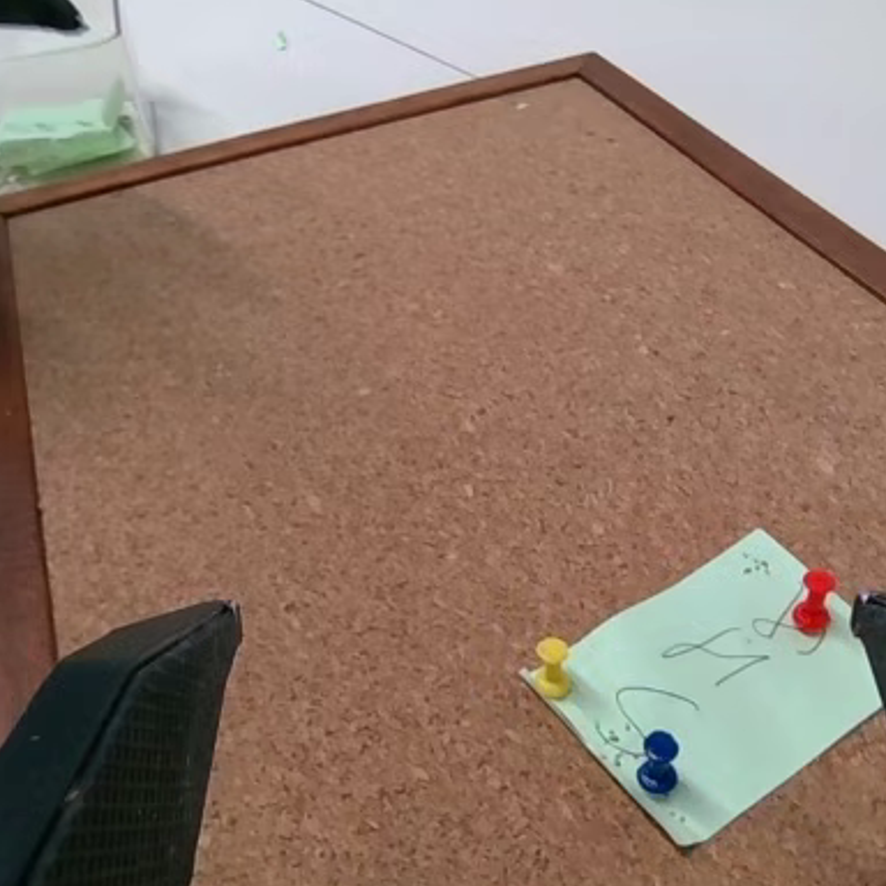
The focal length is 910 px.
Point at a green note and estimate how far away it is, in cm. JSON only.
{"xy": [725, 684], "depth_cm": 19.4}
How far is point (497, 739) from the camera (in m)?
0.188
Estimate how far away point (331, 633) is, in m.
0.210
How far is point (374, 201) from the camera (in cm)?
34.5
